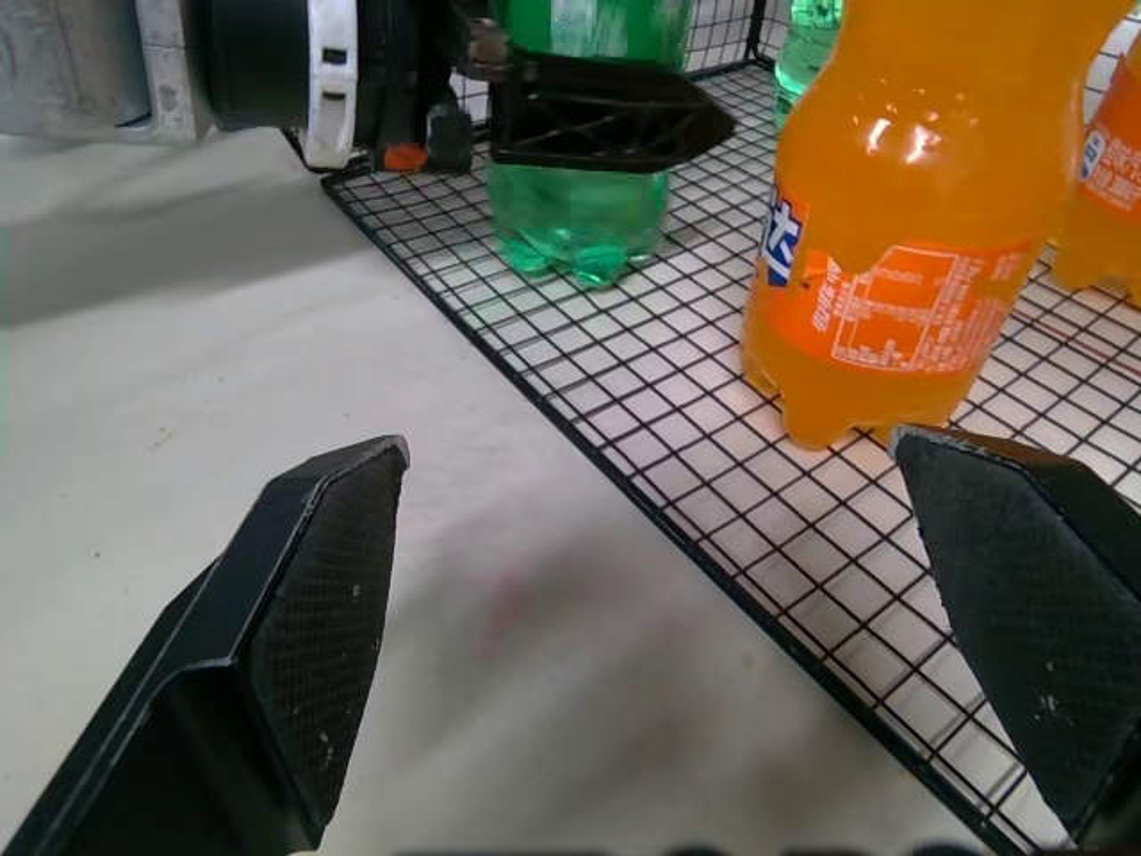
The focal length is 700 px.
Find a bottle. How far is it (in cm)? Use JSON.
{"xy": [929, 150], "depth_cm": 14.0}
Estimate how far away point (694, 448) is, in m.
0.192
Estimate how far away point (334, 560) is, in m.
0.076
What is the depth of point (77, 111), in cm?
15.1
